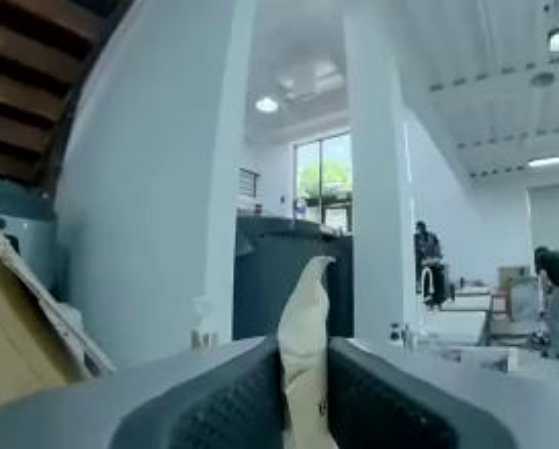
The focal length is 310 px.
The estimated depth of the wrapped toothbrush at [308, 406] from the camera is 4.0in.
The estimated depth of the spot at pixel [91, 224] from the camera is 52.8in.
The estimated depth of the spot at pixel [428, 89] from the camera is 108.7in.
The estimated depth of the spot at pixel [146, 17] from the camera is 54.5in.
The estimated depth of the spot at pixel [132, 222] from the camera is 41.6in.
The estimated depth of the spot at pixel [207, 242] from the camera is 30.5in.
